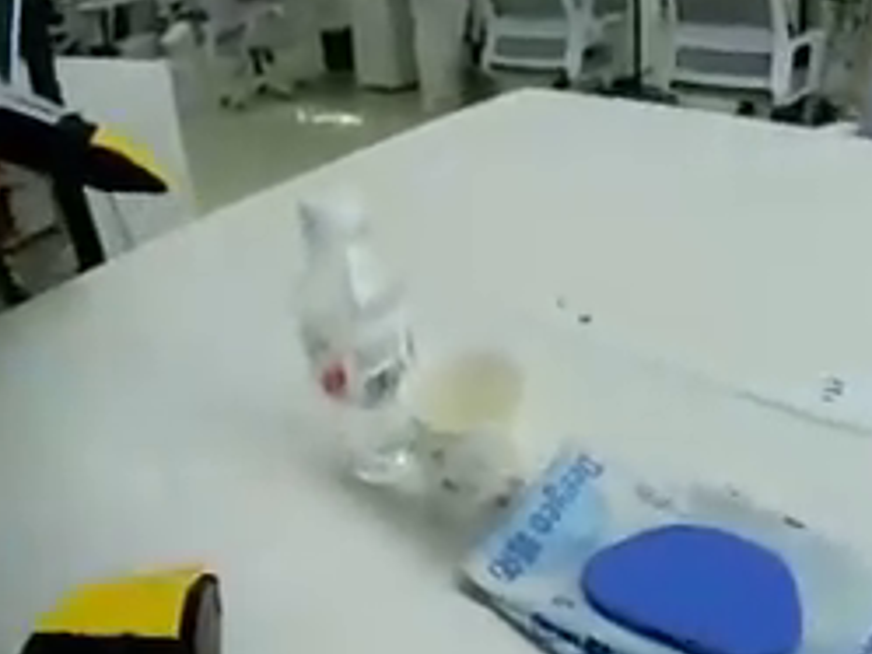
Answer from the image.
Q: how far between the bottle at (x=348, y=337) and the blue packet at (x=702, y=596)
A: 22.0 centimeters or so.
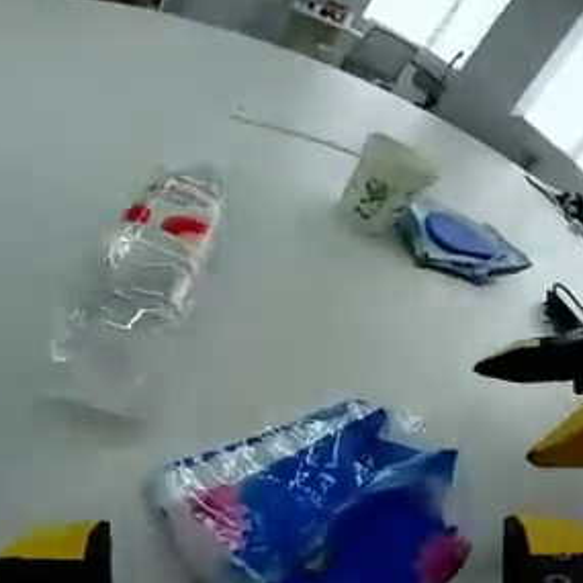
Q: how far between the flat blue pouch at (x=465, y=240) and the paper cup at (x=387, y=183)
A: 16.5 centimeters or so.
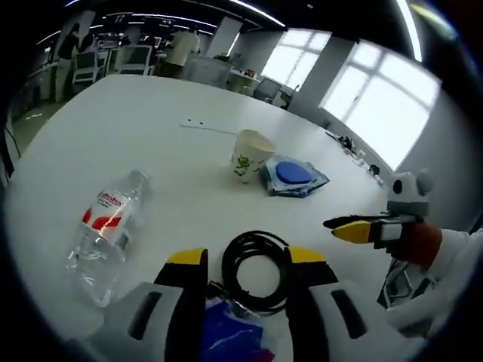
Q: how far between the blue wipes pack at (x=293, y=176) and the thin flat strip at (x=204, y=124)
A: 27.0 centimeters or so.
